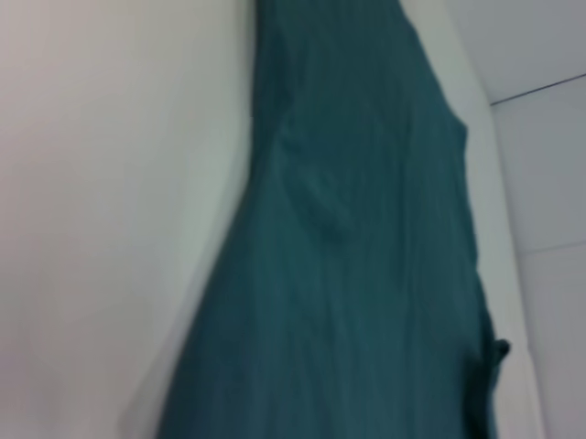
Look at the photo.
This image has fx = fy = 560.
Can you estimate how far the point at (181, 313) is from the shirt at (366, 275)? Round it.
21 centimetres.
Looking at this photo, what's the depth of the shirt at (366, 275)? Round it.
43 centimetres.
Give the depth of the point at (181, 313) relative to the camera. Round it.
24 centimetres.
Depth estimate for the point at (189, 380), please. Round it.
23 centimetres.
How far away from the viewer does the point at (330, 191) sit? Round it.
39 centimetres.
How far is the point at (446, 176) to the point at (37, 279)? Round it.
63 centimetres.
